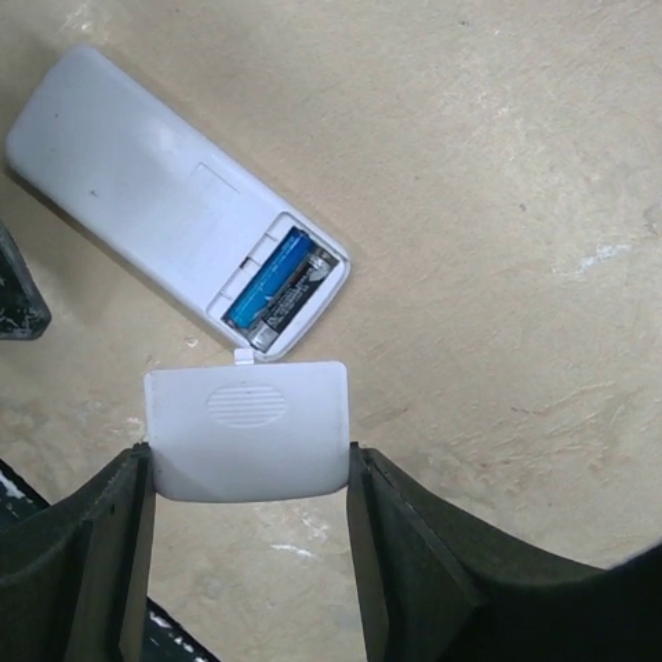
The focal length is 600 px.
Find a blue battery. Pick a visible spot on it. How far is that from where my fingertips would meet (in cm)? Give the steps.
Where the fingertips would meet: at (254, 445), depth ≈ 14.8 cm
Blue battery: at (288, 254), depth ≈ 22.3 cm
Ahead = object depth - fingertip depth = 22.3 - 14.8 = 7.5 cm
Right of the fingertips ≈ 1.2 cm
Down from the fingertips ≈ -5.8 cm
Distance = √(ahead² + right² + down²) = √(7.5² + 1.2² + (-5.8)²) = 9.6 cm
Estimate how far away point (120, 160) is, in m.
0.219
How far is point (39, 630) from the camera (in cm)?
6.3
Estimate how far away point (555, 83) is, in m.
0.222
